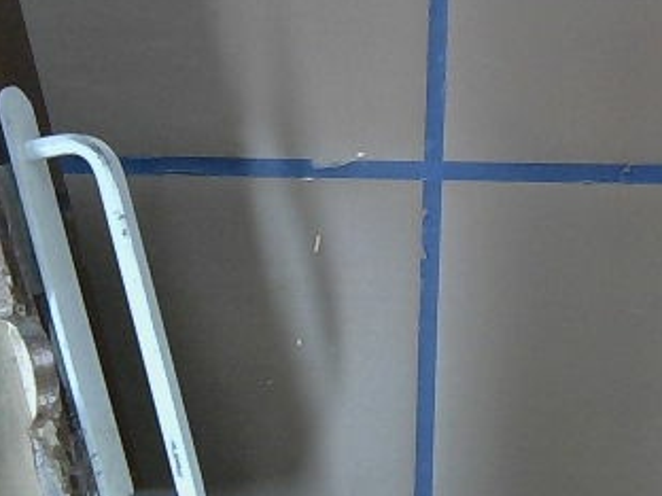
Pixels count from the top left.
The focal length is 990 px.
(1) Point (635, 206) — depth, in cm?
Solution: I'd say 49.4 centimeters.
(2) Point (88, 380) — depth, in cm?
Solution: I'd say 38.0 centimeters.
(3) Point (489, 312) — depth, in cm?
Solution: I'd say 51.0 centimeters.
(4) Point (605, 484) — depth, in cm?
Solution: I'd say 51.3 centimeters.
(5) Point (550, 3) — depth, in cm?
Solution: I'd say 48.9 centimeters.
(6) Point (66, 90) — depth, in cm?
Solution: I'd say 52.5 centimeters.
